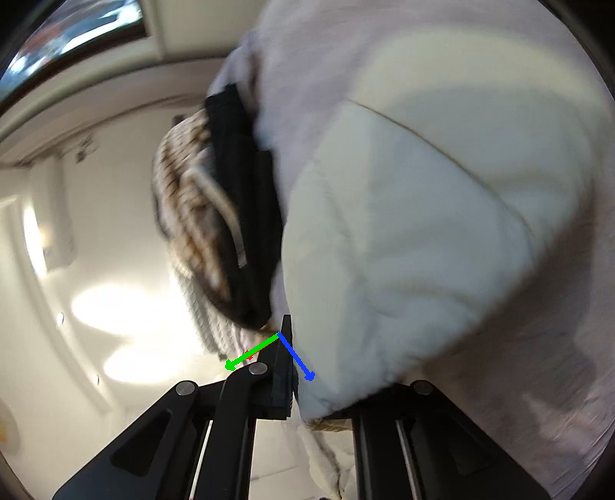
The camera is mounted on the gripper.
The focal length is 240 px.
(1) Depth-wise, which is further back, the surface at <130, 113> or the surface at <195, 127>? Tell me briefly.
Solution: The surface at <130, 113> sits farther back.
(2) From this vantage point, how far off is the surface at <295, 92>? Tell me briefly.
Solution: It's roughly 189 mm from the lens.
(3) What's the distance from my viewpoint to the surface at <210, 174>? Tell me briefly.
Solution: Looks like 374 mm.
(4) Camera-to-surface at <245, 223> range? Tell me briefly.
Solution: 353 mm from the camera.
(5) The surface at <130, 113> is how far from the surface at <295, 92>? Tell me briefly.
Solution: Somewhere around 1892 mm.
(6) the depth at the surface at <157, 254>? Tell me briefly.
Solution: Depth: 1616 mm.
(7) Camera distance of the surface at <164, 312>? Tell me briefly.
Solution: Looks like 1790 mm.
